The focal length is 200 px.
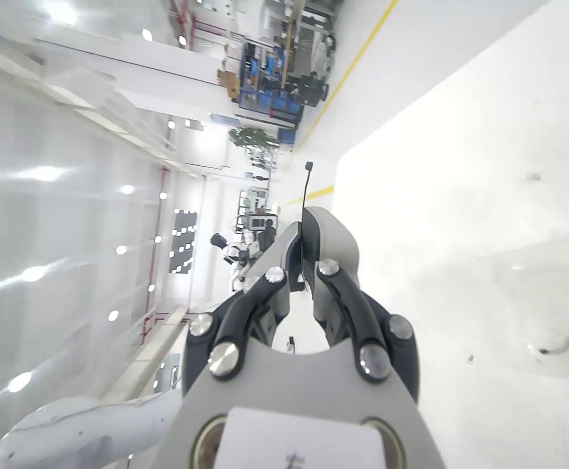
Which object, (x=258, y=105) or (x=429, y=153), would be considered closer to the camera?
(x=429, y=153)

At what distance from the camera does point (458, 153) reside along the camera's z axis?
0.909ft

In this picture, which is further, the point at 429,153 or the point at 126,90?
the point at 126,90

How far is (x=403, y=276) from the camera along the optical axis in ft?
1.108

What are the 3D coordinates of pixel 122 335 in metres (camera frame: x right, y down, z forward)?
(-4.816, 3.136, 5.327)

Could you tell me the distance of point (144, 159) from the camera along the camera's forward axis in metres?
5.635

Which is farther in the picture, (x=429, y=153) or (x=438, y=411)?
(x=429, y=153)

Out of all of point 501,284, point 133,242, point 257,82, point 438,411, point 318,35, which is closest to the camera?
point 501,284

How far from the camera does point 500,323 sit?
8.03 inches

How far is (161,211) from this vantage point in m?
6.425

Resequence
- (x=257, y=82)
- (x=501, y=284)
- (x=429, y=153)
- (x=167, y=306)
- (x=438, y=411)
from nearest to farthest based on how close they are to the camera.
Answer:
(x=501, y=284) < (x=438, y=411) < (x=429, y=153) < (x=257, y=82) < (x=167, y=306)

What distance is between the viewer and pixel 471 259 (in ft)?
0.787

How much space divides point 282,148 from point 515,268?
589.5cm

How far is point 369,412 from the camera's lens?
0.163 ft

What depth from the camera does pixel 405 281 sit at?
1.092 ft

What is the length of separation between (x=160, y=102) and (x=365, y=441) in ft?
18.393

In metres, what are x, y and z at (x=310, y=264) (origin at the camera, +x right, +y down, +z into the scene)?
(0.004, 0.024, 0.104)

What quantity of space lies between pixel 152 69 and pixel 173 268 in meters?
5.470

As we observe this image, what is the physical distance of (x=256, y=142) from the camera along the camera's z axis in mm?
5524

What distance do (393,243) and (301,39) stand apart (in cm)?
444.9

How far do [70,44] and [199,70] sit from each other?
2.069m

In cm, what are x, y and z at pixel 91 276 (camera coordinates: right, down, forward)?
(-454.8, 124.5, 428.5)

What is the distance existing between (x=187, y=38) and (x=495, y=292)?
24.233 ft
